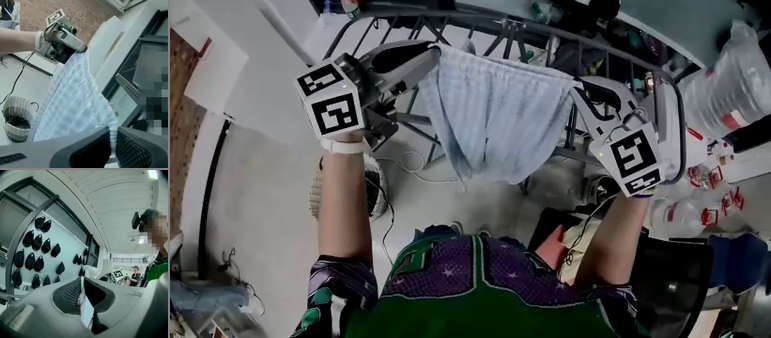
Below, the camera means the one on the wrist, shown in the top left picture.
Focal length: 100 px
Of the two, the spot at pixel x=116, y=89 and the spot at pixel x=46, y=47, which one is farther back?
=> the spot at pixel x=116, y=89
Estimate how far from the lens the spot at pixel x=154, y=53 is. Use metres. No need to be exact.
=> approximately 1.2 meters
Does the spot at pixel x=99, y=50 lie beyond 4 meters of the camera?
=> no
please estimate depth for the spot at pixel x=126, y=34
Use metres. No need to be exact.
=> approximately 1.4 meters
From where this photo was taken, how far away is the spot at pixel x=119, y=102 (metres)? No need to be exact.
=> approximately 1.7 meters
